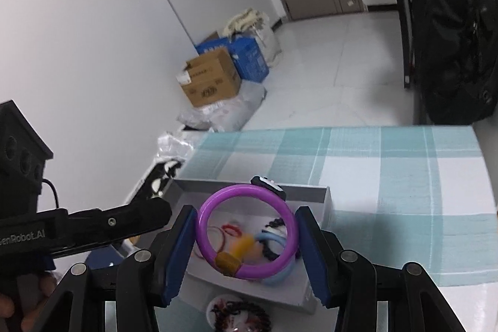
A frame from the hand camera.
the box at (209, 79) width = 29.0 cm.
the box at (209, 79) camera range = 107.7 cm.
